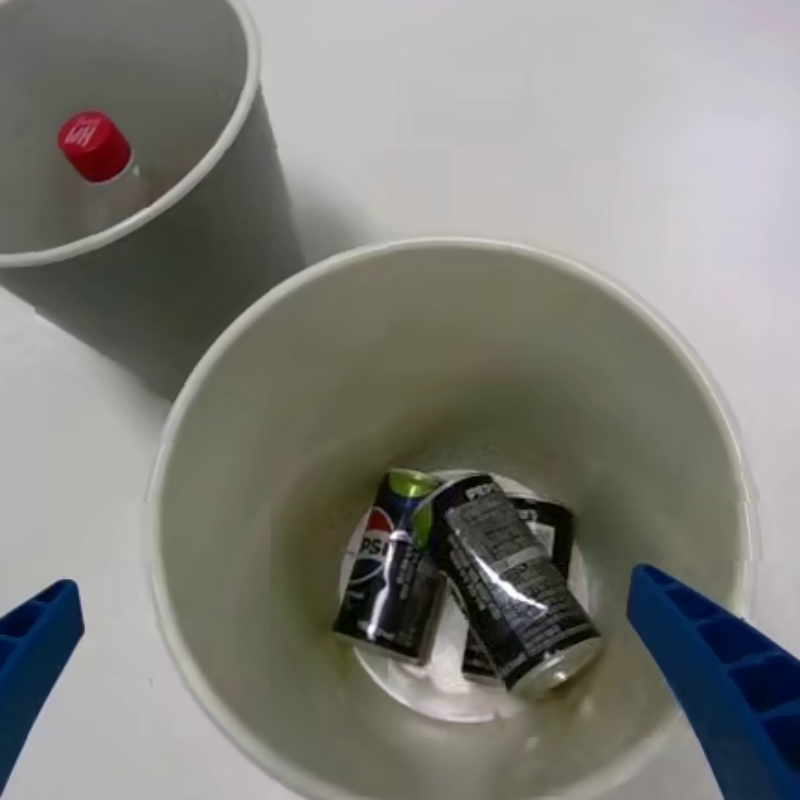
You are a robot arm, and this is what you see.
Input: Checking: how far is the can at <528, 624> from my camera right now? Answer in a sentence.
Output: I'd say 34.3 cm.
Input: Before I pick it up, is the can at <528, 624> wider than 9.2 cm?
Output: no
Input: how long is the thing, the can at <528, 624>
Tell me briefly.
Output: Best guess, 11.3 cm.
